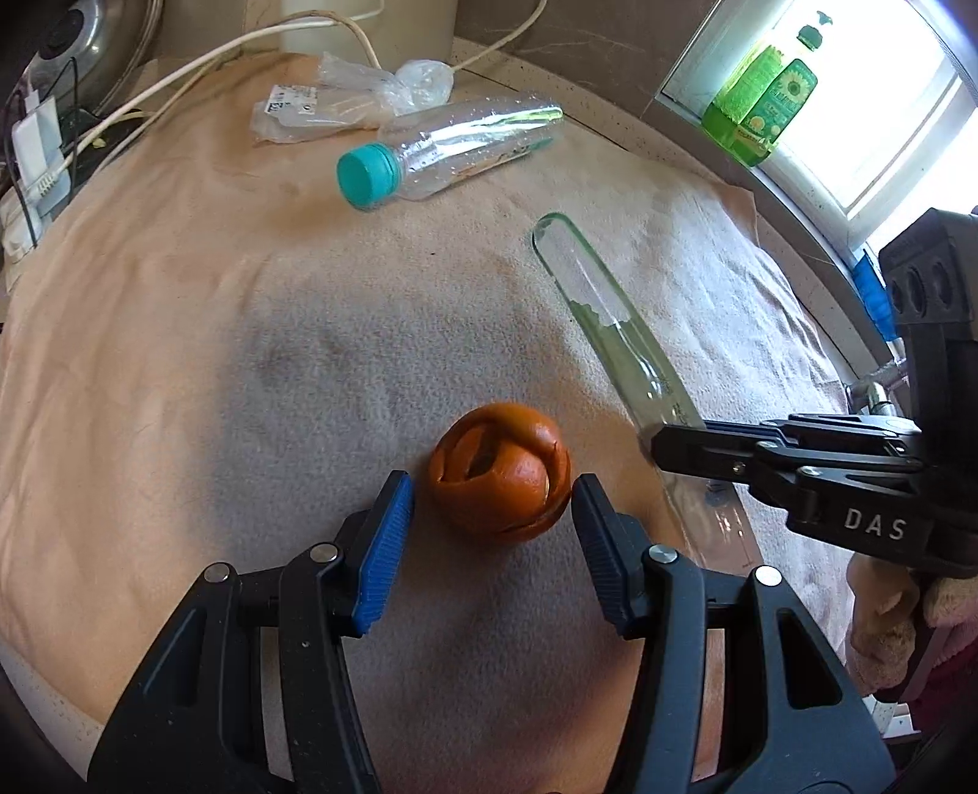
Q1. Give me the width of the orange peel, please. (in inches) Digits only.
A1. 1.7

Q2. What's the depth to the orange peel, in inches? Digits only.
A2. 4.0

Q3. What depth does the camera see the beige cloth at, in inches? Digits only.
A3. 4.6

